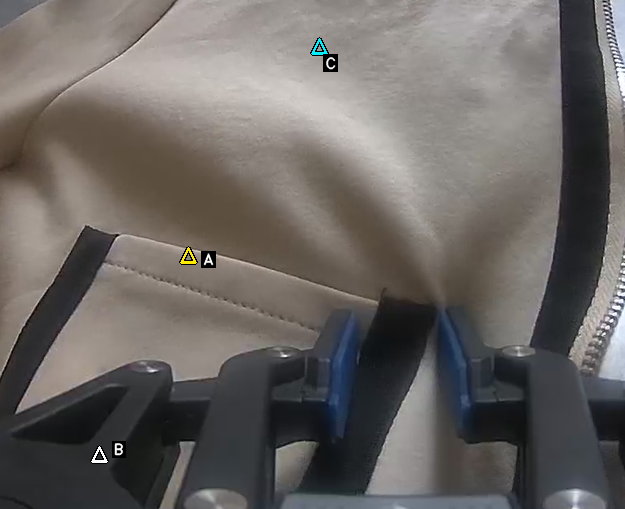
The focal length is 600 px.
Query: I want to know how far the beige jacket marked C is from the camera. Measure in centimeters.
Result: Its depth is about 19.5 cm.
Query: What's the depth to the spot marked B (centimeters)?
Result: 7.0 cm, roughly.
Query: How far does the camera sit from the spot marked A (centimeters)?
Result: It's roughly 17.1 cm from the lens.
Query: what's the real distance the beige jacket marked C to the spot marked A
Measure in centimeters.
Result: Close to 8.2 cm.
